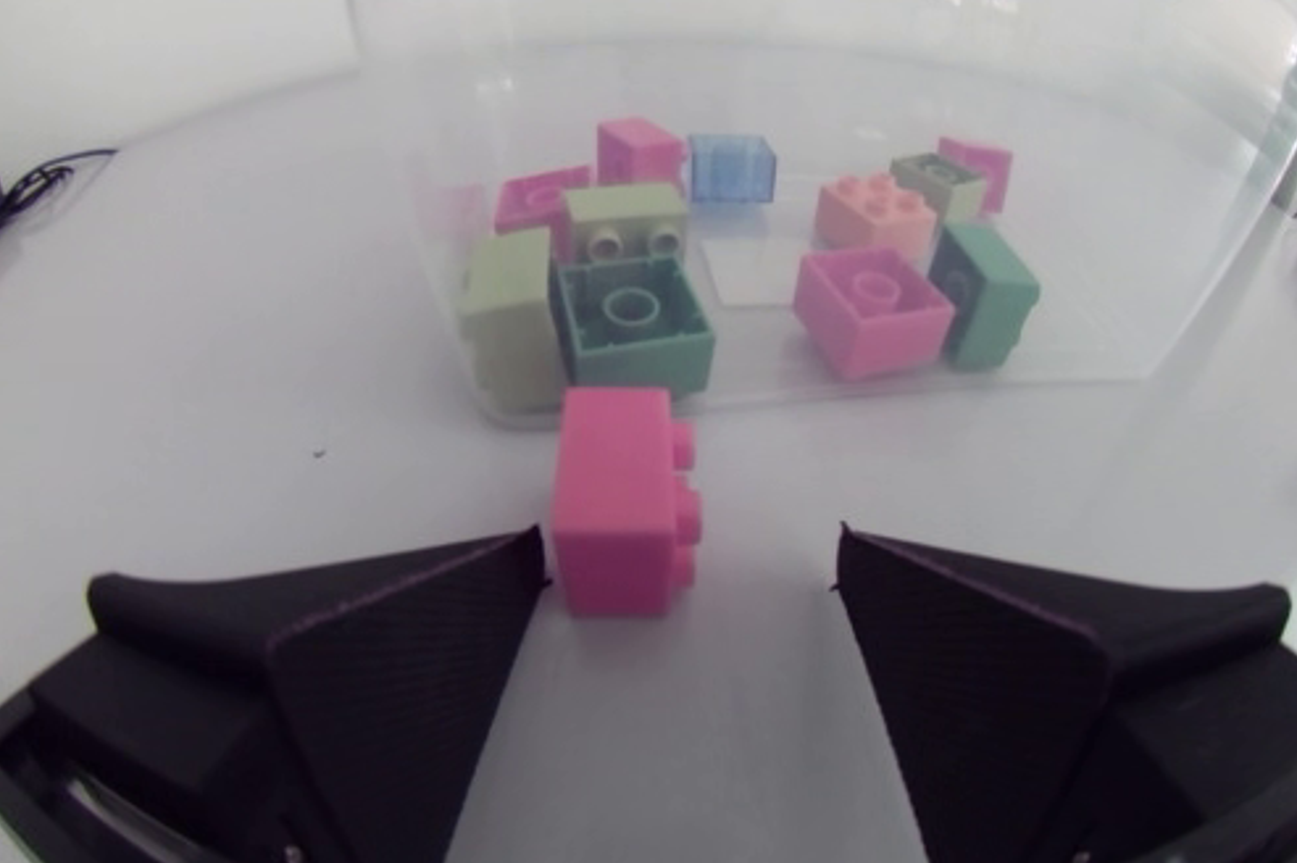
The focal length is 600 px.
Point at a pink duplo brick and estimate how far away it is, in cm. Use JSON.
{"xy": [616, 498], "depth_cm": 9.1}
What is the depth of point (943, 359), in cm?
15.4
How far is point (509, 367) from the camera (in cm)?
13.3
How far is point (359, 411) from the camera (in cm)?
14.4
